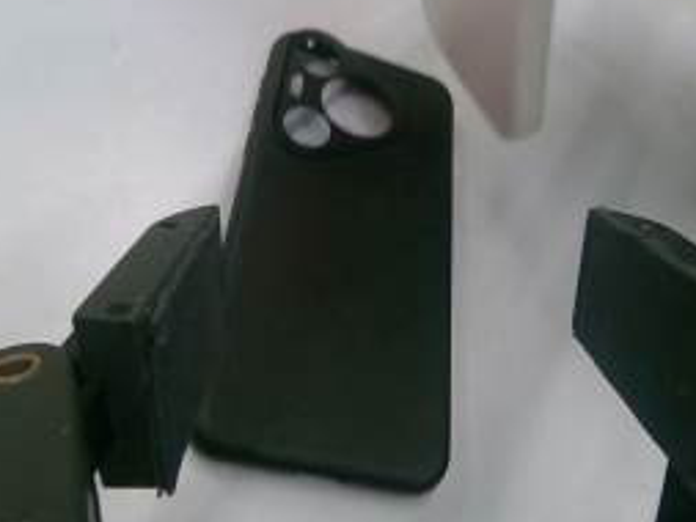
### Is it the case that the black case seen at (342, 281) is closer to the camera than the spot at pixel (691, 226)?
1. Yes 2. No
1

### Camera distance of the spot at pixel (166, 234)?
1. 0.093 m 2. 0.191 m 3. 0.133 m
1

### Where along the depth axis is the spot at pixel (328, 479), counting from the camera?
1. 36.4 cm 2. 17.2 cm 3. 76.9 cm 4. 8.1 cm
2

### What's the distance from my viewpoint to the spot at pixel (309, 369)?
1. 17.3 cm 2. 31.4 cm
1

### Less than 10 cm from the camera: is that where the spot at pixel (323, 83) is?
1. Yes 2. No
2

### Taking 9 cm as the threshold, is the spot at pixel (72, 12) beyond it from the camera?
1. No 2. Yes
2

